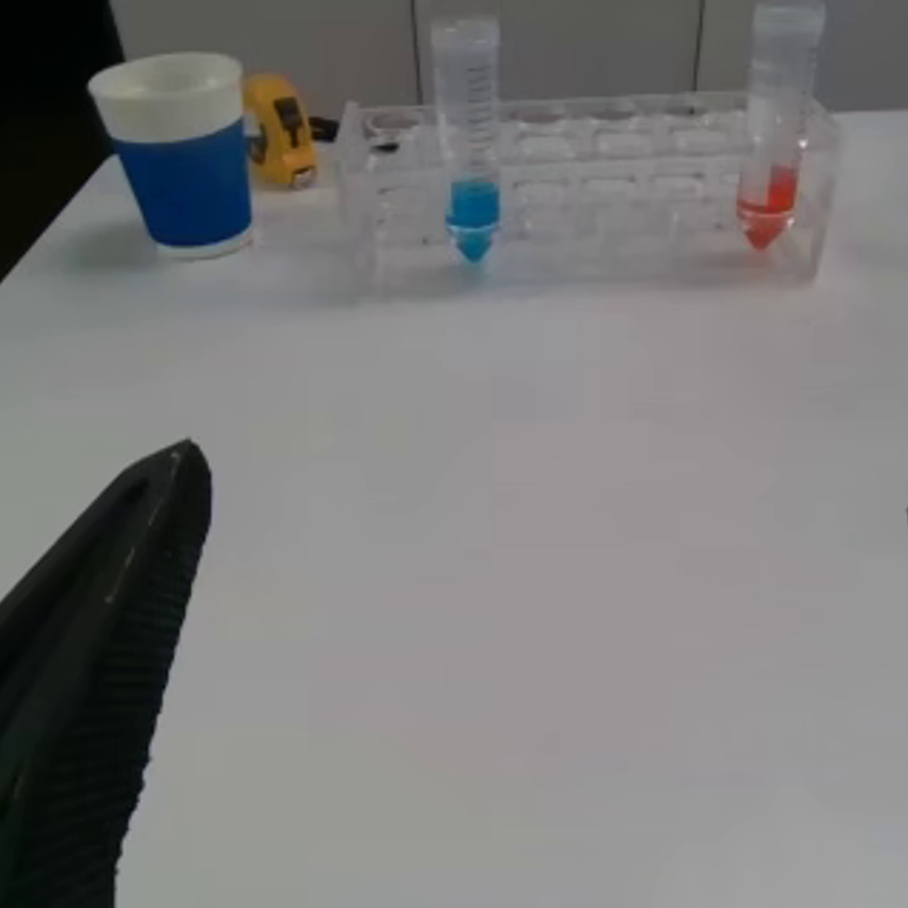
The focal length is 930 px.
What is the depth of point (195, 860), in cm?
24.4
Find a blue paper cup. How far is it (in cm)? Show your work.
Pixel: (169, 98)
Edges: (164, 55), (177, 254)
Size in pixels = sqrt((177 - 164)^2 + (254 - 55)^2) = 199 px
True size ≈ 10.6 cm
Depth = focal length * true size / size in pixels = 930 * 10.6 / 199 = 49.5 cm
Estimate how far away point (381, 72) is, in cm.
128.0
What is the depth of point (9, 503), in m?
0.361
